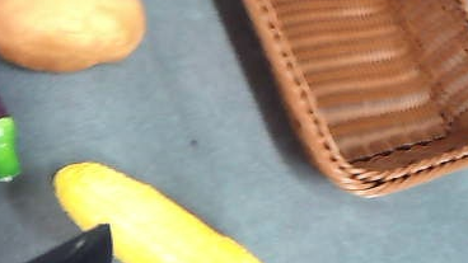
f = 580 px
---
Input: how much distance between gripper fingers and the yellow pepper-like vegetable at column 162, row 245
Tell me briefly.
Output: 7.5 inches from the fingertips.
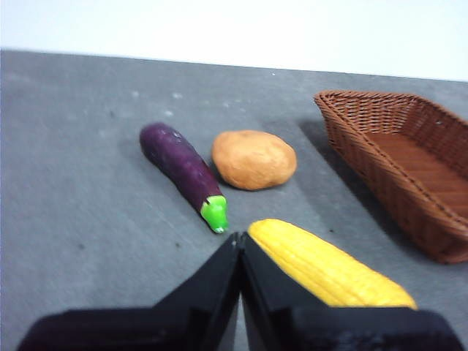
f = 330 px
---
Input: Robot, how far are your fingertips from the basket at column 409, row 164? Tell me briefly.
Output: Around 15.3 inches, I'd say.
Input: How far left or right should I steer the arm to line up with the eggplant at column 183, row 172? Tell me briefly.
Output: Looks like 2.1 inches to the left.
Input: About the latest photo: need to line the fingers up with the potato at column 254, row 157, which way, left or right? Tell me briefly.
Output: The answer is right.
